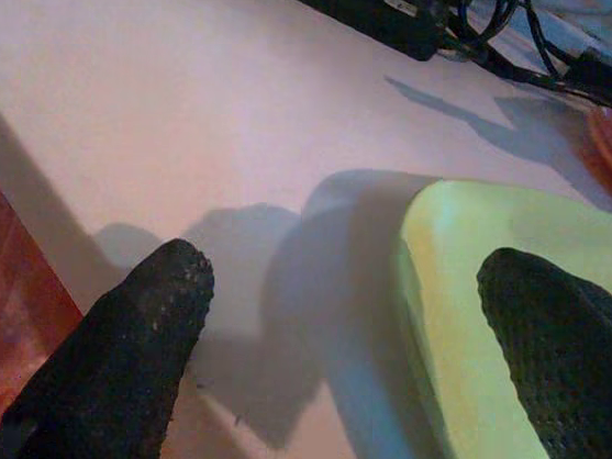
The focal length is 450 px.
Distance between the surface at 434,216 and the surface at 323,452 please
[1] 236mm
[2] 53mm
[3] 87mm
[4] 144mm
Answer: 3
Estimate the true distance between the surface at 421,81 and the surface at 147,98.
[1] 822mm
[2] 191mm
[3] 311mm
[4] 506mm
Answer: 2
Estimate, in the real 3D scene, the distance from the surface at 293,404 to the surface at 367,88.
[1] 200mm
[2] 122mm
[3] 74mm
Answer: 1
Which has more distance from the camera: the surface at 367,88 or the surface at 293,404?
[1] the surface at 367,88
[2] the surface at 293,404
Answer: 1
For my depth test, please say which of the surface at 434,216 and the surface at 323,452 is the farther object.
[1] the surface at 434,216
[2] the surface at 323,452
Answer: 1
